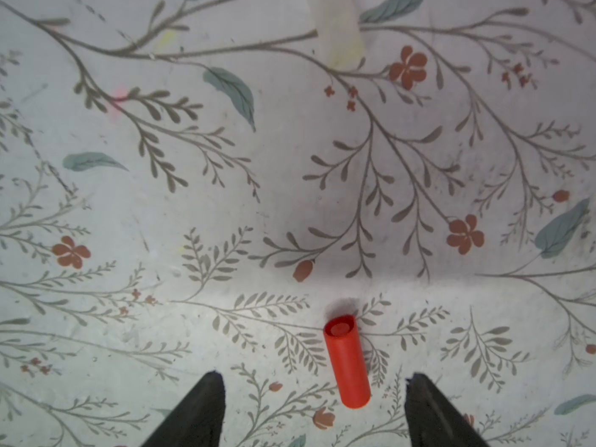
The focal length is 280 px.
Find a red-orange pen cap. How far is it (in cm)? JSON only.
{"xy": [345, 363], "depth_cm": 13.3}
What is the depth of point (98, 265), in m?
0.126
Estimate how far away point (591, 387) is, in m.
0.163
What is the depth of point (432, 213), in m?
0.134
